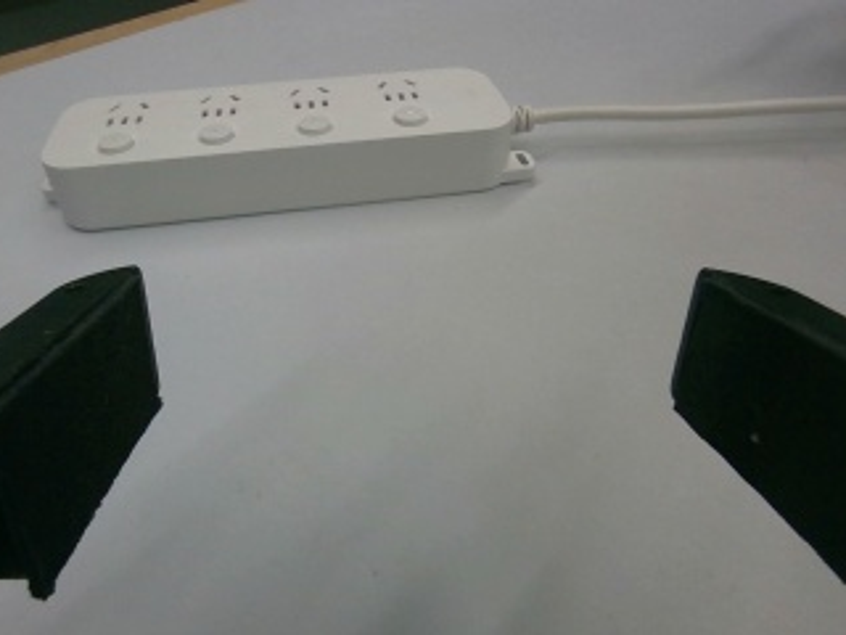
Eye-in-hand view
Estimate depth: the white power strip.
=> The white power strip sits about 24.0 centimeters away.
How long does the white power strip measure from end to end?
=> 19.4 centimeters or so.
